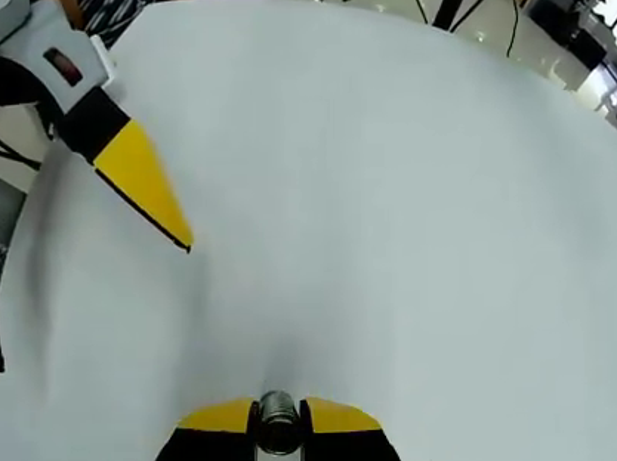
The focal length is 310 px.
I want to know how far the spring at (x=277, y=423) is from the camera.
9.2 cm
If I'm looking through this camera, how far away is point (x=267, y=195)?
17.7 cm
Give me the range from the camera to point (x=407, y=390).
14.1 cm
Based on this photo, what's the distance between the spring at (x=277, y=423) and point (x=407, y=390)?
8.1 cm
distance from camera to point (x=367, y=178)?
19.1 cm
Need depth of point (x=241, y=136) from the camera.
19.3 cm
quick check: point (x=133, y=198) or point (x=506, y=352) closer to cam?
point (x=133, y=198)
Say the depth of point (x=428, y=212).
18.7 cm
